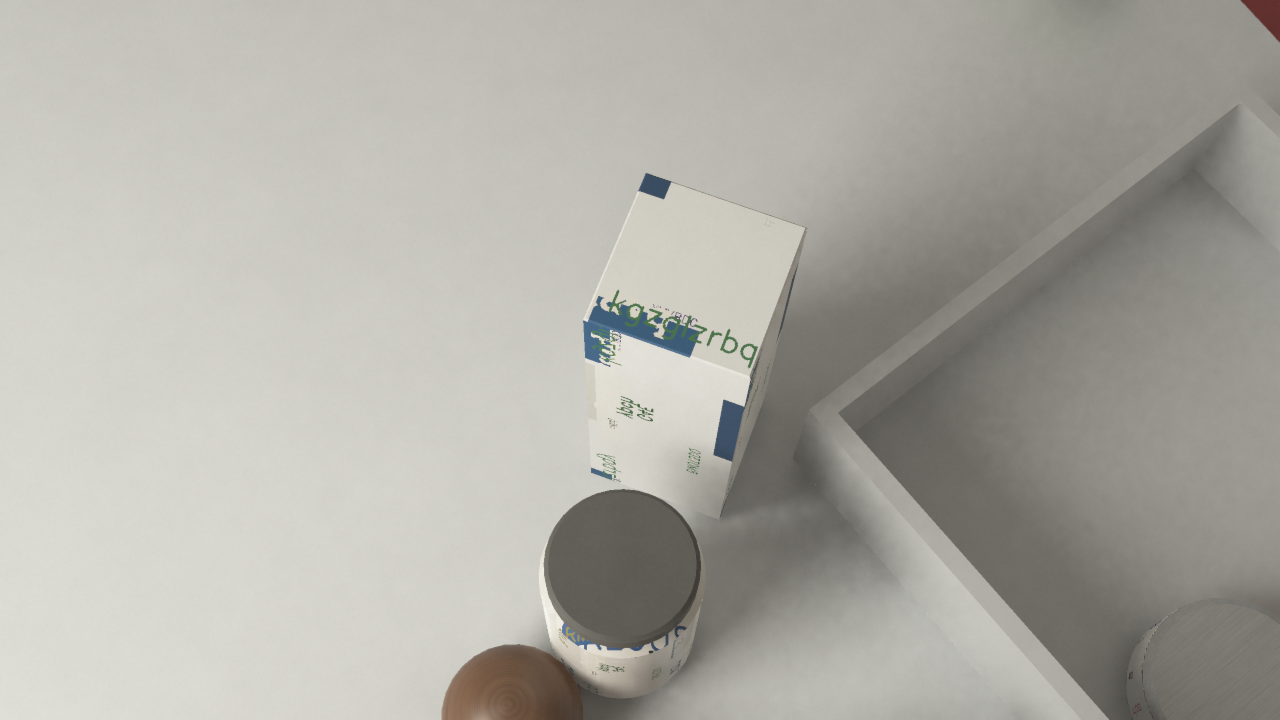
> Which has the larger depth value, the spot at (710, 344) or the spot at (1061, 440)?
the spot at (1061, 440)
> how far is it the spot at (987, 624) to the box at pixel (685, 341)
It comes to 8.6 inches.
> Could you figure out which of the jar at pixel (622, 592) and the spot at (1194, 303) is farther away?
The spot at (1194, 303) is further away.
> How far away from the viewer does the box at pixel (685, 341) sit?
Close to 24.4 inches.
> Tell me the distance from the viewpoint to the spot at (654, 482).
The camera is 31.0 inches from the spot at (654, 482).
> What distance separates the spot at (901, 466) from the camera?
Estimated at 32.0 inches.
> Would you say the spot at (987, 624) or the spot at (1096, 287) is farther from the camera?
The spot at (1096, 287) is more distant.
